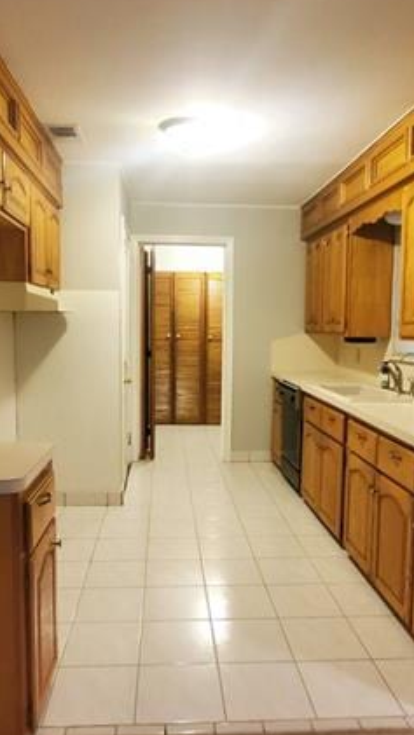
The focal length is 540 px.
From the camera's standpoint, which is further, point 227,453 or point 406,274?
point 227,453

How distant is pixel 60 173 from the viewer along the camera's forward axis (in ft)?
12.0

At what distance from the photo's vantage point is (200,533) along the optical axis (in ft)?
11.3

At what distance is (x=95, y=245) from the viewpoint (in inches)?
149

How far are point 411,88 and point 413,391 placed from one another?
1816mm

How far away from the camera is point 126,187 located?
4285 millimetres

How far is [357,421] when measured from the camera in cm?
295

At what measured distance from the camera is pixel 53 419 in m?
3.90

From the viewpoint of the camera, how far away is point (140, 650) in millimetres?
2230

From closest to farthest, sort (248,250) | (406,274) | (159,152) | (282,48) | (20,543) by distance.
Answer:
(20,543)
(282,48)
(406,274)
(159,152)
(248,250)

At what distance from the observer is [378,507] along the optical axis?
266cm

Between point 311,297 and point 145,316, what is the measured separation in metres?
1.53

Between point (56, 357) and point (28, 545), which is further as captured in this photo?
point (56, 357)

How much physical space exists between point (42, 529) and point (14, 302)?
4.47 ft

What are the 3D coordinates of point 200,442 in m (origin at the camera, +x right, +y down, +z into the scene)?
(-0.08, 0.81, 5.85)

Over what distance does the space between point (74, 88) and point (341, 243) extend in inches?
88.0

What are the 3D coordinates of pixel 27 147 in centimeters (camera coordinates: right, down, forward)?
(-90, -111, 269)

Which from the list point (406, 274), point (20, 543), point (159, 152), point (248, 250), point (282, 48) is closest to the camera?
point (20, 543)

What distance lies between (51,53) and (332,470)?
2.65 meters

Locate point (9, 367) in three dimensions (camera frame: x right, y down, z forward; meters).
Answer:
(-1.38, 0.00, 3.76)

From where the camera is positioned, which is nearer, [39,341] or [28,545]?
[28,545]

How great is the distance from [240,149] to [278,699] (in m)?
2.85

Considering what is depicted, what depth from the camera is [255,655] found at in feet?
7.26
